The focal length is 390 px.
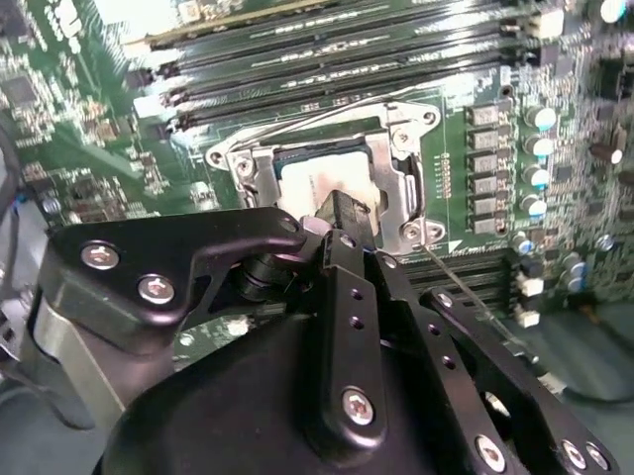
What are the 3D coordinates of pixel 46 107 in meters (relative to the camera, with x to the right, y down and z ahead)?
(-0.118, -0.056, 0.169)

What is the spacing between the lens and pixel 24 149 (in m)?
0.18

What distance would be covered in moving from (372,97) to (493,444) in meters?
0.14

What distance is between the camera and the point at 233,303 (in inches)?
4.11

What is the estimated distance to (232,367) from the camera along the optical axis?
0.07 metres

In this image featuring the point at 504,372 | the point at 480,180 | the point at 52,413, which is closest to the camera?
the point at 504,372

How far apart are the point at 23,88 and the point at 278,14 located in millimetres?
114

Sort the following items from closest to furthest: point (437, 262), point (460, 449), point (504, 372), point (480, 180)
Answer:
point (460, 449) < point (504, 372) < point (480, 180) < point (437, 262)

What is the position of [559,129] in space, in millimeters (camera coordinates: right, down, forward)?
(106, -46, 168)

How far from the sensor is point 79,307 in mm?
65

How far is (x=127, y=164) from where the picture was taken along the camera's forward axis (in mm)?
181

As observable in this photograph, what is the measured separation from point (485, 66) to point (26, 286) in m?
0.27

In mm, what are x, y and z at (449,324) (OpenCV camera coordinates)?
(38, 25, 111)

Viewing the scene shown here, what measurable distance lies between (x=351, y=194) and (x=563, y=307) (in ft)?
0.46

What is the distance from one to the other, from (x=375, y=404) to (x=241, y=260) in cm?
5.7

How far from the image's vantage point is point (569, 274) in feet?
0.65

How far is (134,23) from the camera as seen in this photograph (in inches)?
5.99

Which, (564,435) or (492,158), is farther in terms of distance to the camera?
(492,158)

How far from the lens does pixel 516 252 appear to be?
0.631 feet

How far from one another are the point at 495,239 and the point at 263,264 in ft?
0.45

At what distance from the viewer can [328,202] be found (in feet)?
0.53

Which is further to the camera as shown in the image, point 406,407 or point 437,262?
point 437,262

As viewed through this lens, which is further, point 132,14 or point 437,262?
point 437,262
